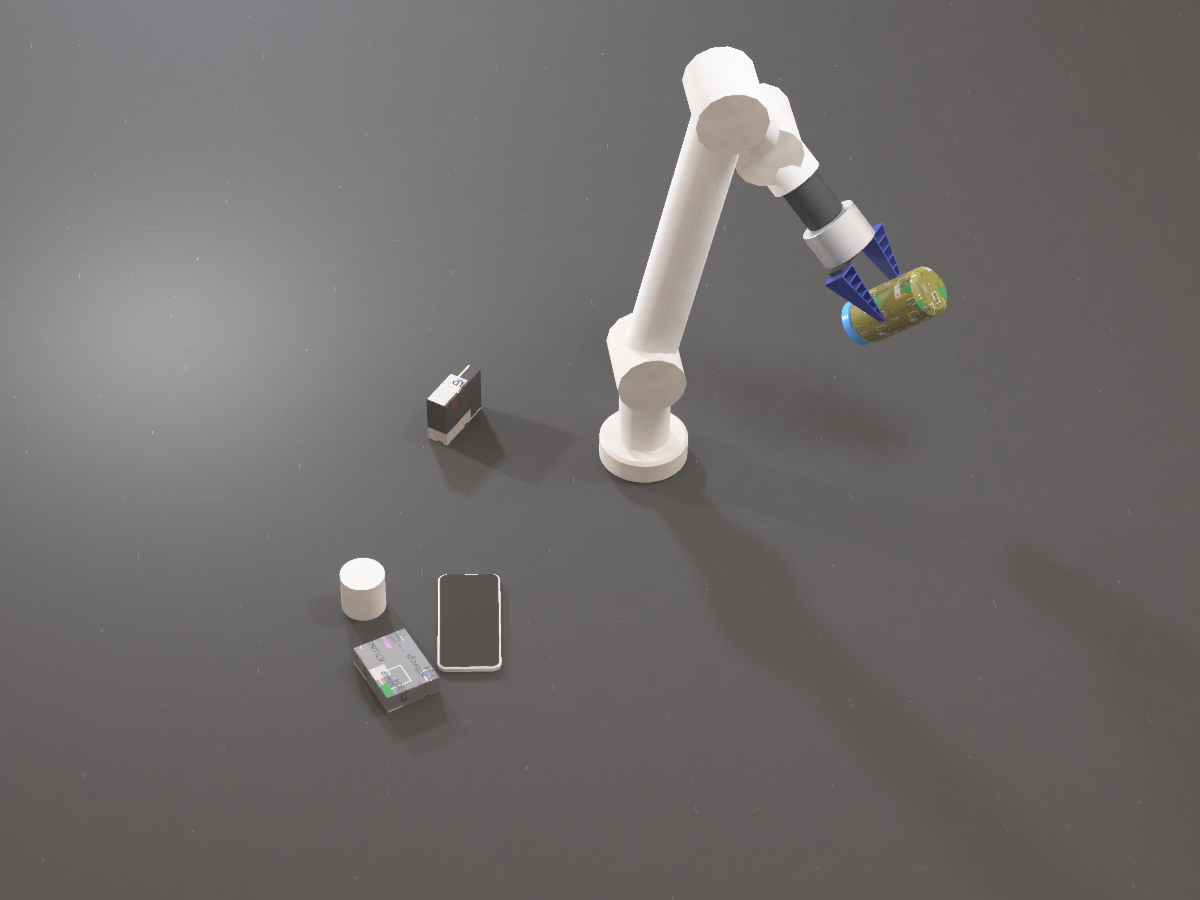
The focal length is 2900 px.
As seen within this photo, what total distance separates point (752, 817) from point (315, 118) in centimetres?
140.9

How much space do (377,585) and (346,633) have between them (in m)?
0.070

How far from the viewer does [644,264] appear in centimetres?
394.2

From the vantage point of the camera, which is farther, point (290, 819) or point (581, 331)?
point (581, 331)

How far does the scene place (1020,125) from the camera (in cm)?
418.3

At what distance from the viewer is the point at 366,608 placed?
3439 millimetres

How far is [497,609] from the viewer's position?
136.12 inches

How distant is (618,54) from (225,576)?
1185mm

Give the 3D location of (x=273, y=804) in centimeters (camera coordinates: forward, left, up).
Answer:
(324.5, 36.5, -39.6)

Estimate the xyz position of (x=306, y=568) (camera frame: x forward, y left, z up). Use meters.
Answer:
(3.514, 0.355, -0.143)

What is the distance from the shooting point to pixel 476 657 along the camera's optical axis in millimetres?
3401

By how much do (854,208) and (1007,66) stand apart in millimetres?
878

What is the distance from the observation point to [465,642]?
3418 mm

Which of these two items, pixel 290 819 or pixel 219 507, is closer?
pixel 290 819

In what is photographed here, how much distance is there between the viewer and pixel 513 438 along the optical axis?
368.7cm

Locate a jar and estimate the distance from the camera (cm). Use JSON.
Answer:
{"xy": [897, 306], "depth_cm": 351.5}

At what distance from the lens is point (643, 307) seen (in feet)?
11.424

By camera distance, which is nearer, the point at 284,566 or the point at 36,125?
the point at 284,566
